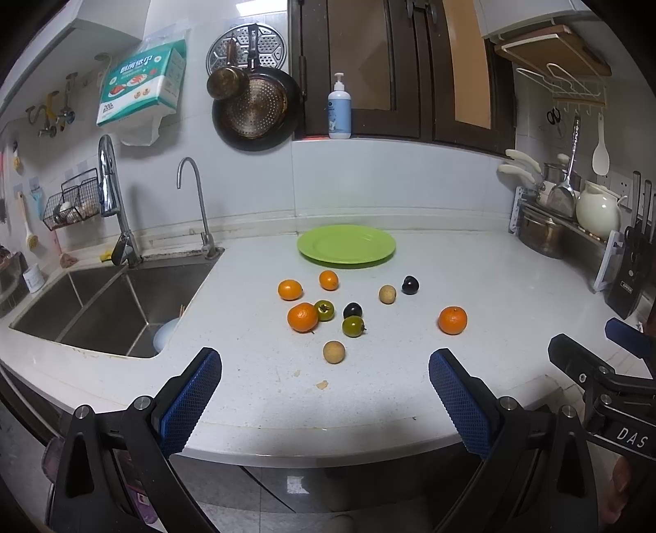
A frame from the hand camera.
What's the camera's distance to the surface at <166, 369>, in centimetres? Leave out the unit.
26.5
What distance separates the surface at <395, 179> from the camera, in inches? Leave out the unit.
24.6
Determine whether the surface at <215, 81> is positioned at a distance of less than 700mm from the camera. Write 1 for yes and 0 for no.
1
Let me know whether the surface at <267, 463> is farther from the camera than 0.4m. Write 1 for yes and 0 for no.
0
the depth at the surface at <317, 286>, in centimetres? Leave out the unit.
43.4
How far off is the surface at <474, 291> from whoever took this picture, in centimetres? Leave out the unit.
40.3
